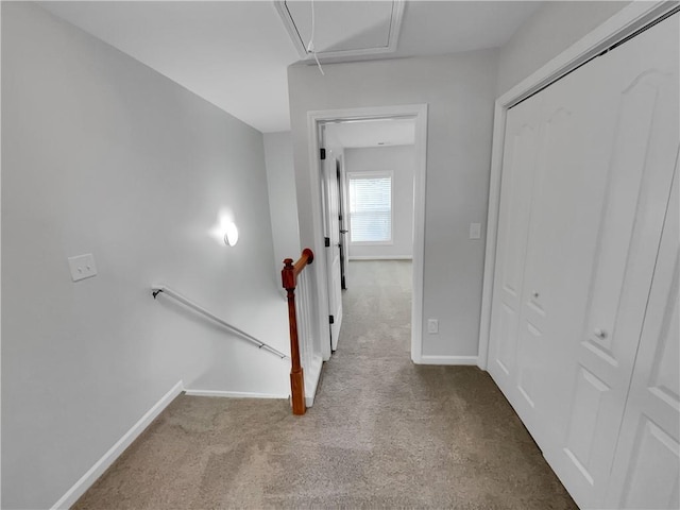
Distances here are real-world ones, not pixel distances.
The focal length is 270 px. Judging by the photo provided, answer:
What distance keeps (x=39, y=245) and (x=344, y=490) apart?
1765mm

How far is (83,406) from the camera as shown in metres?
1.35

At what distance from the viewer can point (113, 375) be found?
150cm

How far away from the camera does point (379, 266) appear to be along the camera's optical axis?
17.7ft

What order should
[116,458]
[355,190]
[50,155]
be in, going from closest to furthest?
[50,155], [116,458], [355,190]

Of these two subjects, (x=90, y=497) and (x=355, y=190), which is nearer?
(x=90, y=497)

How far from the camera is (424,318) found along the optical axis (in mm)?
2127

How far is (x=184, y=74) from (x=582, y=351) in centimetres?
283

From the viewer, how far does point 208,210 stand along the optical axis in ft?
8.22

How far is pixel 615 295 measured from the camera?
0.97m

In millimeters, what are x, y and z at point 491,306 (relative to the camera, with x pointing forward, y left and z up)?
(1974, -1105, -376)

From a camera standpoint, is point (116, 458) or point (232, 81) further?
point (232, 81)

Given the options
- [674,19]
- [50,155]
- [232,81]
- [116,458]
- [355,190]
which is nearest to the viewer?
[674,19]

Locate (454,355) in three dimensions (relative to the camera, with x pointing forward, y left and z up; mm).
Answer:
(2180, -921, -810)

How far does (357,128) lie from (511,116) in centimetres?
242

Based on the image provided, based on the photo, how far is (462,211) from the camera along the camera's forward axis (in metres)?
1.92

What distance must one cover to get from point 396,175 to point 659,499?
205 inches

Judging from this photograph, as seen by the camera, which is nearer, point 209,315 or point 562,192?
point 562,192

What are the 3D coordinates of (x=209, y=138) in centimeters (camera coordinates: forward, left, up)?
(252, 121, 108)

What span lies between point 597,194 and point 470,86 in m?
1.12

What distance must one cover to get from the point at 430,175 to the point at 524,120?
58 centimetres

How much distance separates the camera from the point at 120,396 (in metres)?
1.54

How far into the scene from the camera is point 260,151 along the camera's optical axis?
12.3 ft
